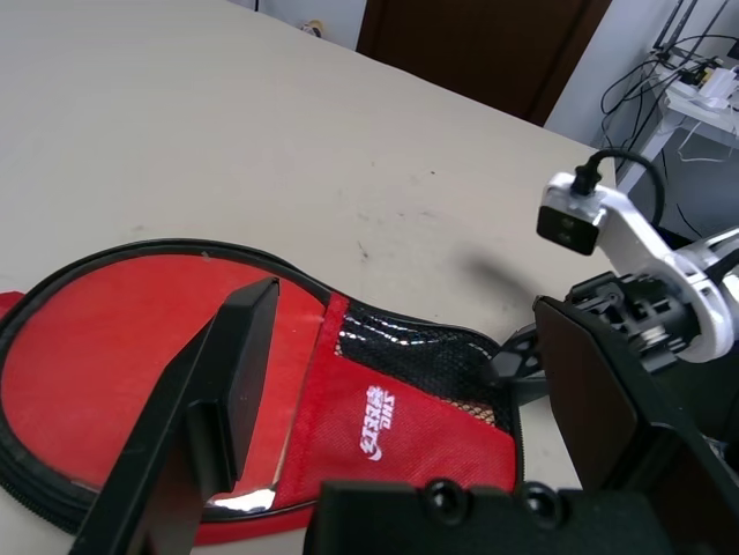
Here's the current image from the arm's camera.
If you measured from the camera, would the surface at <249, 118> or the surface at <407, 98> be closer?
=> The surface at <249, 118>.
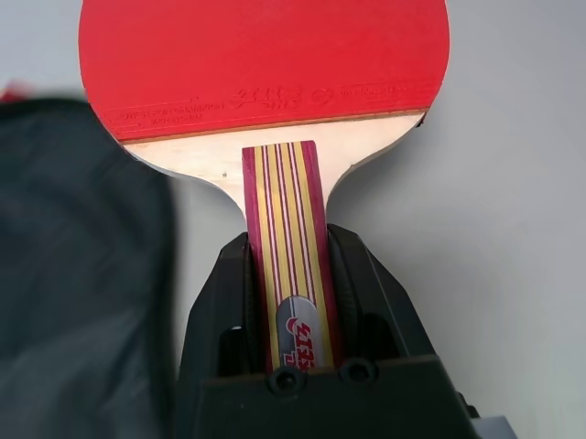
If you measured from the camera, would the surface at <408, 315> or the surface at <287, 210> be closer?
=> The surface at <408, 315>.
